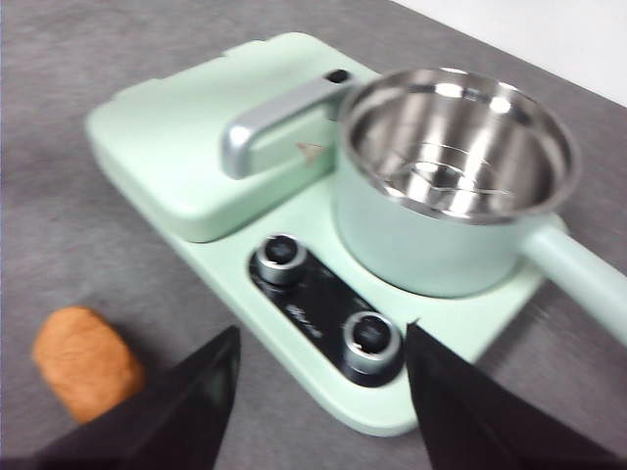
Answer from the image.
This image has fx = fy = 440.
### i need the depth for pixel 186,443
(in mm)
Approximately 86 mm.

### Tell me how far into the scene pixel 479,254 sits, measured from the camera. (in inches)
I'd say 10.8 in.

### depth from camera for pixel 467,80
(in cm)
The camera is 33.2 cm from pixel 467,80.

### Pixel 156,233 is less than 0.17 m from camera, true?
No.

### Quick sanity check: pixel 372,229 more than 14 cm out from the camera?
Yes.

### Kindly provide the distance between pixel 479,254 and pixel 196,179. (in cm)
About 20.4 cm.

